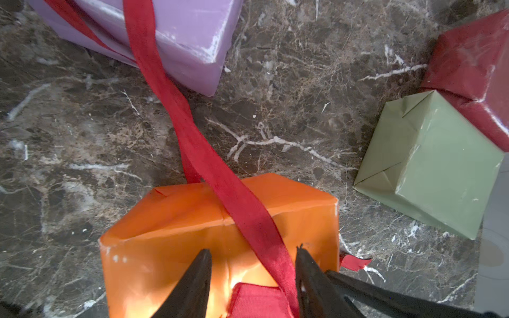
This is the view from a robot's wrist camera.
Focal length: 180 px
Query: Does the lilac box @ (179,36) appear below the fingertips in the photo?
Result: no
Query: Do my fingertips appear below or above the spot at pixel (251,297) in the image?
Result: above
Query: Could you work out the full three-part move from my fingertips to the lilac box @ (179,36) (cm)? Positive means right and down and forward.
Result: (-5, -10, +7)
